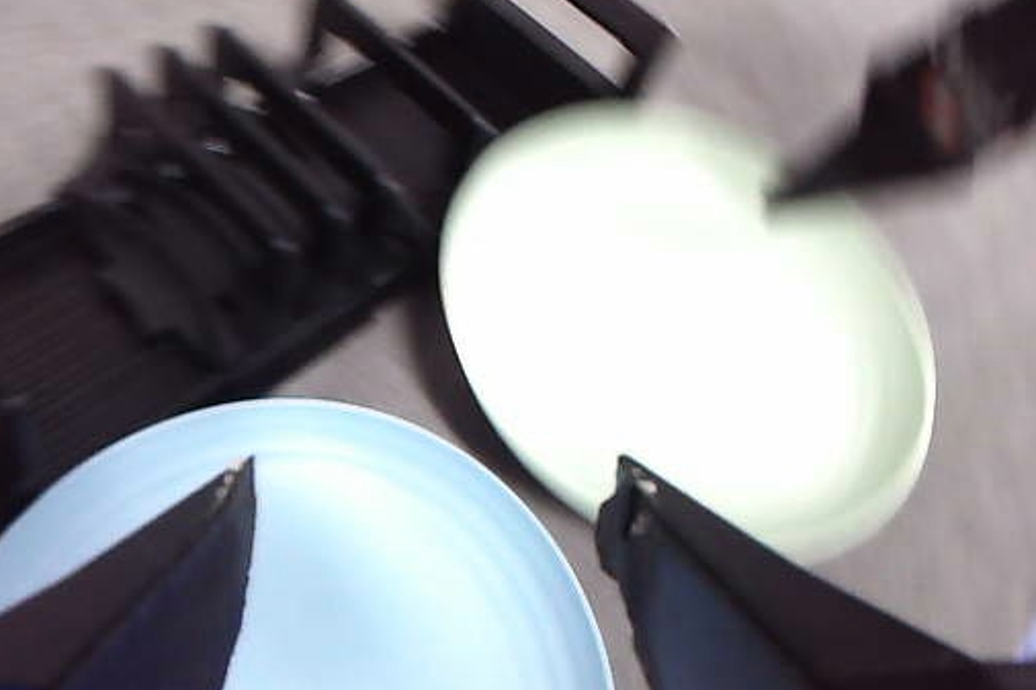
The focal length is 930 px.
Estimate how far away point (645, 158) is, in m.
0.44
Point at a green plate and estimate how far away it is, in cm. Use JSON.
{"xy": [688, 324], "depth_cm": 40.6}
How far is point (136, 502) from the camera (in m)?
0.31
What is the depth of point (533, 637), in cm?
31.5
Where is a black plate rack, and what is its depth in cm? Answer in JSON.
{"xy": [175, 281], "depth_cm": 36.1}
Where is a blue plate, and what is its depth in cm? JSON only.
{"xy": [357, 609], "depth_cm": 32.0}
